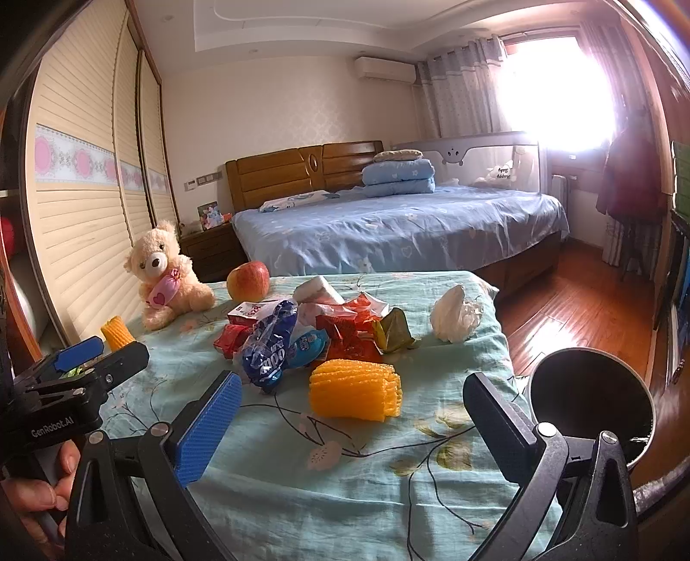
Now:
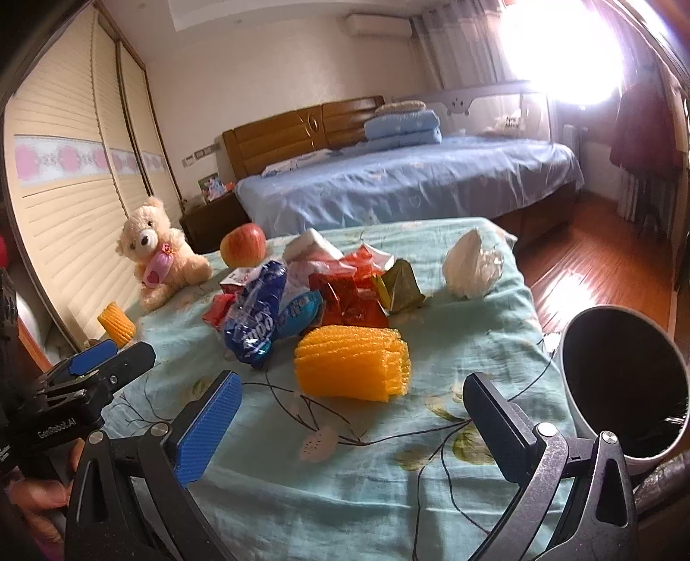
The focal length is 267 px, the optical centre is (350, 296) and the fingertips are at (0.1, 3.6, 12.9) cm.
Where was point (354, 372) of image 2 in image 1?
[359, 396]
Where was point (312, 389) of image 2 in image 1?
[321, 409]
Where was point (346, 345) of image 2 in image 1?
[353, 374]
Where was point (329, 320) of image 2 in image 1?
[334, 355]
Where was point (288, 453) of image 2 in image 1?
[297, 463]
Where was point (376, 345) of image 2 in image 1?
[377, 375]
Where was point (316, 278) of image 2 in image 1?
[323, 319]
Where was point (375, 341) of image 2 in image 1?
[377, 372]
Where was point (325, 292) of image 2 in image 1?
[331, 332]
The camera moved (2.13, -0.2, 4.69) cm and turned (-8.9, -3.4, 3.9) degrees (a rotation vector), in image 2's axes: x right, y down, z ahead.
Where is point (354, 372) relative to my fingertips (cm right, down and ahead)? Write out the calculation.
Same point in image 1: (359, 396)
Lens distortion: small
Without the rotation = (359, 396) rotated by (8.9, 3.4, -3.9) degrees = (379, 350)
Shift in x = 379 - 354 = 25 px
Pixels from centre = 379 - 350 = 29 px
Depth = (focal length · move right - pixels from centre · move ahead) / shift = (267 · 2.13 - 29 · 4.69) / 25 = (568.71 - 136.01) / 25 = 432.7 / 25 = 17.3 cm
Right of the camera ≈ 0.3 cm
Down from the camera ≈ 5.1 cm
From the fingertips = (right, down, depth) - fingertips = (0.3, 5.1, 17.3) - (0.1, 3.6, 12.9) = (0.2, 1.5, 4.4) cm
Is that point where the fingertips would close? no
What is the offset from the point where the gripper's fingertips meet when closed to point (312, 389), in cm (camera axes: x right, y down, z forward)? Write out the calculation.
Same point in image 1: (321, 409)
Lens distortion: small
Without the rotation = (321, 409) rotated by (8.9, 3.4, -3.9) degrees = (344, 364)
Shift in x = 344 - 312 = 32 px
Pixels from centre = 344 - 350 = -6 px
Depth = (focal length · move right - pixels from centre · move ahead) / shift = (267 · 2.13 - (-6) · 4.69) / 32 = (568.71 - (-28.14)) / 32 = 596.85 / 32 = 18.7 cm
Right of the camera ≈ -2.9 cm
Down from the camera ≈ 6.9 cm
From the fingertips = (right, down, depth) - fingertips = (-2.9, 6.9, 18.7) - (0.1, 3.6, 12.9) = (-3.0, 3.3, 5.8) cm
Is that point where the fingertips would close? no
